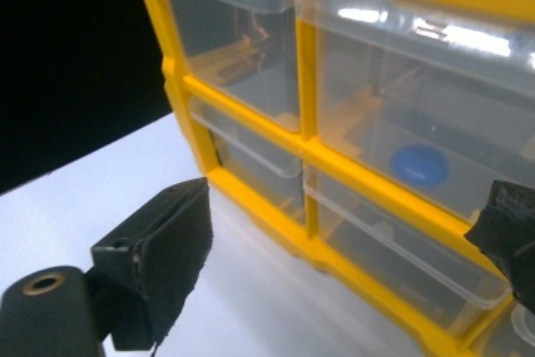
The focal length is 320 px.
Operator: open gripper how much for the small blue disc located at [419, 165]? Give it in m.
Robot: About 0.026 m
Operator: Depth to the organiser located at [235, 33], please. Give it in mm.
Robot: About 174 mm
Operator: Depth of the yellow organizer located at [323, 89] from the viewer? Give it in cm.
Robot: About 15.5 cm
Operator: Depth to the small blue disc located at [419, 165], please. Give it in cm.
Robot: About 13.9 cm
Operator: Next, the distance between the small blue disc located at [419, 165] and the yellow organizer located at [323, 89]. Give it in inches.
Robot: About 2.3 in
